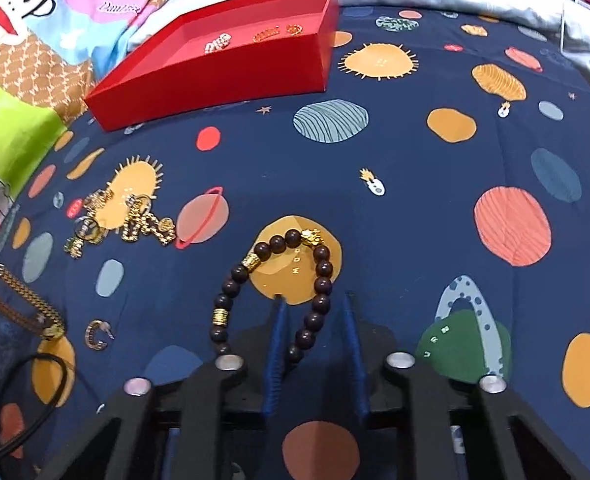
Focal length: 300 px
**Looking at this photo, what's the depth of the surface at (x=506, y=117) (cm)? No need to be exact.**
17 cm

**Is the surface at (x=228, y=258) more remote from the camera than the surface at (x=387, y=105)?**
no

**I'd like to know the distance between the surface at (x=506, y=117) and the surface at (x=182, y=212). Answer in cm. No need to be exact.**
23 cm

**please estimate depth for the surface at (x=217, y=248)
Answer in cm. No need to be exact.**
16 cm

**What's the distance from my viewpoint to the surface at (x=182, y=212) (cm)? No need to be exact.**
18 cm

